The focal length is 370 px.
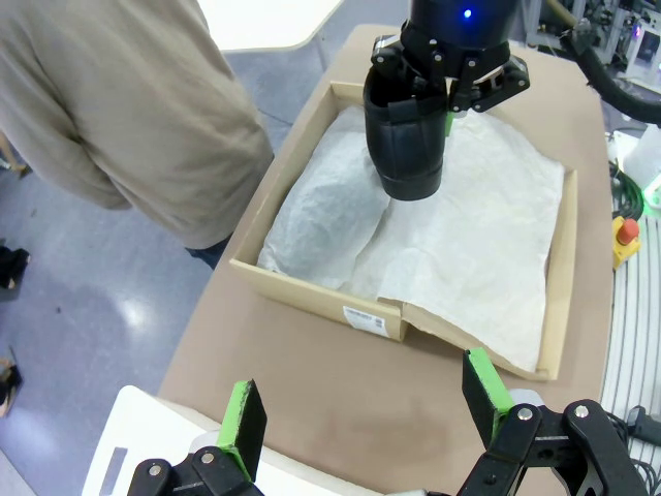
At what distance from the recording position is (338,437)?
17.29 inches

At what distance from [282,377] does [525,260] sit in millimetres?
349

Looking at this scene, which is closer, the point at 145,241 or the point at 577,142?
the point at 577,142

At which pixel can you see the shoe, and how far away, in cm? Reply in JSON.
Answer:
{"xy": [405, 145], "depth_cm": 27.4}

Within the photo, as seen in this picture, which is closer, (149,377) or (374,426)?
(374,426)

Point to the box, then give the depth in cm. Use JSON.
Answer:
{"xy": [311, 295], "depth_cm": 42.7}

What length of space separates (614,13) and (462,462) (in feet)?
9.993

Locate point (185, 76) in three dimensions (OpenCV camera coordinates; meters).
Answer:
(-0.225, -0.281, 0.470)

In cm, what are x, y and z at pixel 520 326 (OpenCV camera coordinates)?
(21.8, 7.0, 40.9)

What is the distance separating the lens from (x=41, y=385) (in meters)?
1.439

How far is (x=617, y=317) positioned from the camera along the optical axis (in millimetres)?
548

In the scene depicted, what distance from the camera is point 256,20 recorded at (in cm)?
86.1

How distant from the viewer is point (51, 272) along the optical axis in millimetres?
1711

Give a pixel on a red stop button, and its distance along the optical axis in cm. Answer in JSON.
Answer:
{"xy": [627, 230], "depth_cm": 54.0}

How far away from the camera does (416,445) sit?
1.380ft

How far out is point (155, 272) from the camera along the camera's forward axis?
1604mm

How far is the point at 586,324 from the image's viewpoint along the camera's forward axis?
0.446 meters

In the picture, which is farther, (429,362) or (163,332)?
(163,332)

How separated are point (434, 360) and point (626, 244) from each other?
17.98 inches

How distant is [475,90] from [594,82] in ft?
0.326
